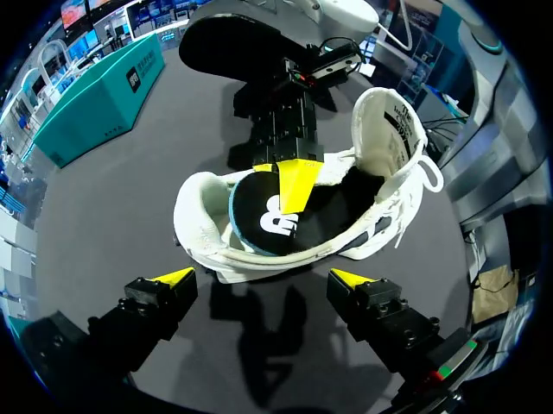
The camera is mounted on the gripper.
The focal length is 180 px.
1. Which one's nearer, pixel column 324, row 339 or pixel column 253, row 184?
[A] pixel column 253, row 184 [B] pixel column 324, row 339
[A] pixel column 253, row 184
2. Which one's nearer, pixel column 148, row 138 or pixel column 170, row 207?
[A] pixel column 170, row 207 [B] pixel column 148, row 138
[A] pixel column 170, row 207
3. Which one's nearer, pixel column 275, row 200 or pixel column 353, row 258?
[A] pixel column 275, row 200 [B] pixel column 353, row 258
[A] pixel column 275, row 200
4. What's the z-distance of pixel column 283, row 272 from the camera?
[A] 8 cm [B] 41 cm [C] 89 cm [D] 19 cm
[D] 19 cm
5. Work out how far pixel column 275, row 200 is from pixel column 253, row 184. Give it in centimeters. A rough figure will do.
2 cm
